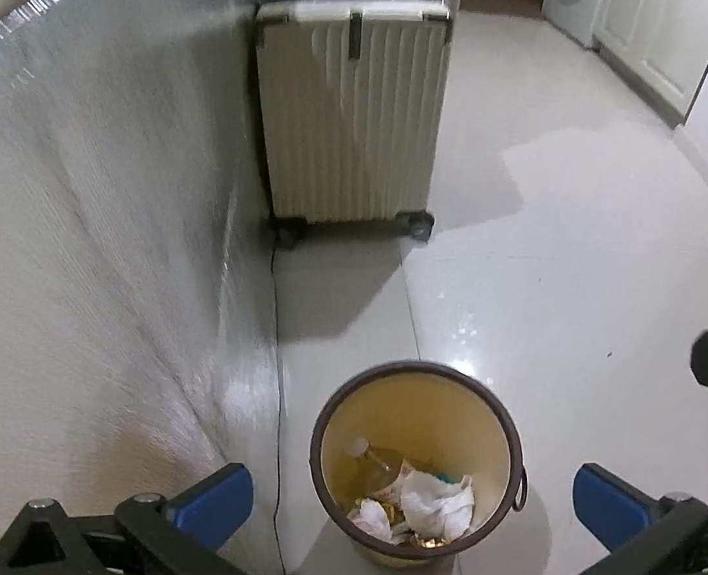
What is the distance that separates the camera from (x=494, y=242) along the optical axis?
1.130 meters

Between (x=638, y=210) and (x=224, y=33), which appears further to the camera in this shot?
(x=638, y=210)

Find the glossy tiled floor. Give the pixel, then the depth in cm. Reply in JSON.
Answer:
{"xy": [577, 284], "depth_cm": 104.5}

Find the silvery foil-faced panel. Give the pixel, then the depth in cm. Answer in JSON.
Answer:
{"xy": [56, 245], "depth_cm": 18.5}

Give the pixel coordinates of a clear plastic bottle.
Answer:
[375,458]

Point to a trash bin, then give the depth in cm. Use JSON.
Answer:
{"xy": [483, 401], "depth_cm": 57.9}

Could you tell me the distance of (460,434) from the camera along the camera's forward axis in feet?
2.105

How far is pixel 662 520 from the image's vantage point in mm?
71

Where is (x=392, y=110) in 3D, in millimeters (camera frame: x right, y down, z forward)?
(66, -338, 882)

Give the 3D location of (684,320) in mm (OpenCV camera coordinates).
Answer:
(789, 57, 976)

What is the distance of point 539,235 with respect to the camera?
1.154 metres

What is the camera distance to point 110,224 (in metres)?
0.249

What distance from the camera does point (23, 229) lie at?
157mm

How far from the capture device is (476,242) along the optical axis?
113.0cm

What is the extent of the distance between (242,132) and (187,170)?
349 millimetres

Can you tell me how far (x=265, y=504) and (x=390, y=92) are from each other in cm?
73.0

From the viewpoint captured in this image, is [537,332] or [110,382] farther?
[537,332]

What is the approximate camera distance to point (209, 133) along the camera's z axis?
501 millimetres

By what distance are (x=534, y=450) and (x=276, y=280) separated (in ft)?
2.069

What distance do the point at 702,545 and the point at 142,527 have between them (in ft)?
0.365

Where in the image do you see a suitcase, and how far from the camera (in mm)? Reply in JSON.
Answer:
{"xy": [349, 128], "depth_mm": 905}

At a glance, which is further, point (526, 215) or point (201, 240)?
point (526, 215)
